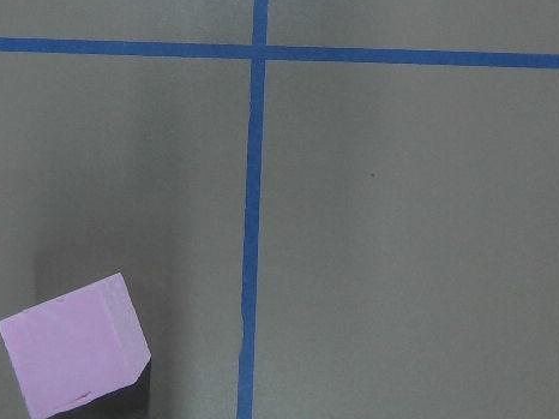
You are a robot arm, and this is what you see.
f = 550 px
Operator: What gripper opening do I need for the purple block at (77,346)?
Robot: 7.8 cm
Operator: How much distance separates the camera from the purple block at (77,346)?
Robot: 31.2 cm
